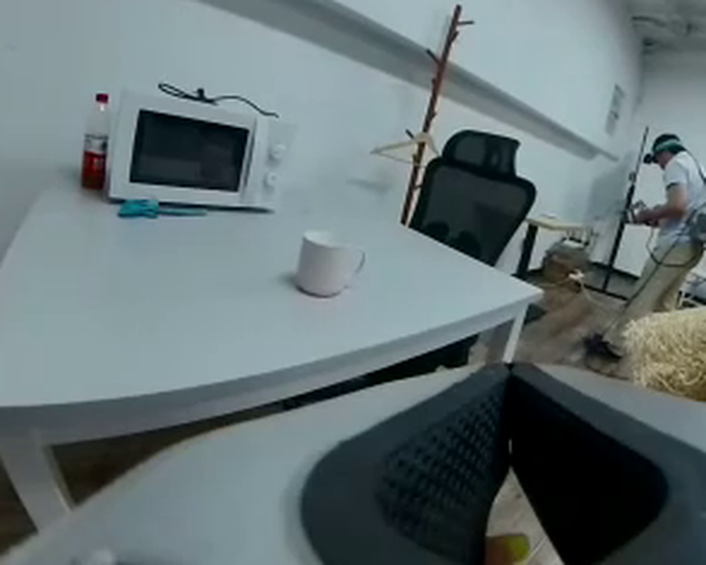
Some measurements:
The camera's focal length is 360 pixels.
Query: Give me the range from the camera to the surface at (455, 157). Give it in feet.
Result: 4.4
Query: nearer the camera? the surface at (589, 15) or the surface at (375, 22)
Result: surface at (375, 22)
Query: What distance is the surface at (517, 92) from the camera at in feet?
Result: 5.9
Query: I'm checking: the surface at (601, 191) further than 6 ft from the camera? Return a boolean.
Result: True
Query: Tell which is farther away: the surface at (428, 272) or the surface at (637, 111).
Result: surface at (637, 111)
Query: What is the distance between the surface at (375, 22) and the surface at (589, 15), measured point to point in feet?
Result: 6.8
